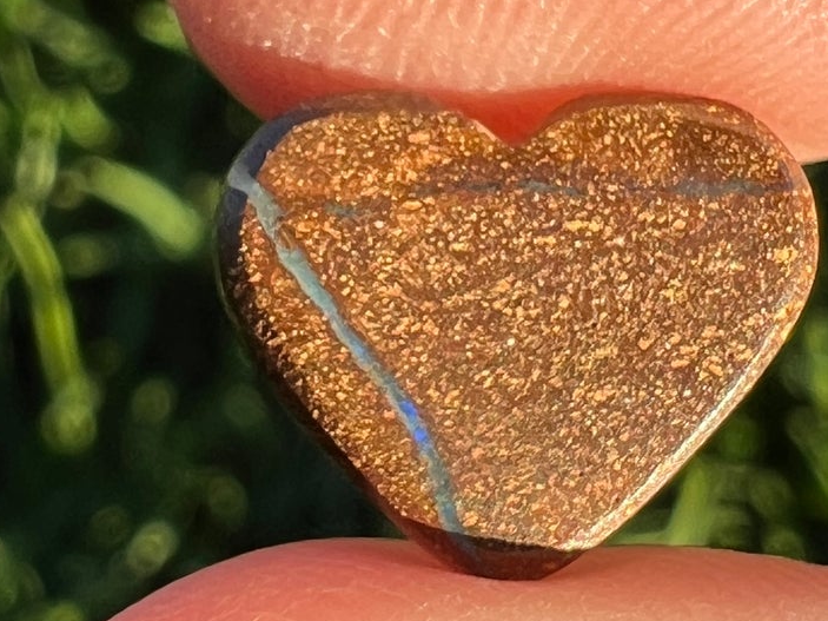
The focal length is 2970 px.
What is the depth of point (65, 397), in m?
0.08
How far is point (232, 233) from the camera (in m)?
0.06
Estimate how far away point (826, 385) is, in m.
0.07
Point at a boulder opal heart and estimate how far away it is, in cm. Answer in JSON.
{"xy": [514, 305], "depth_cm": 6.2}
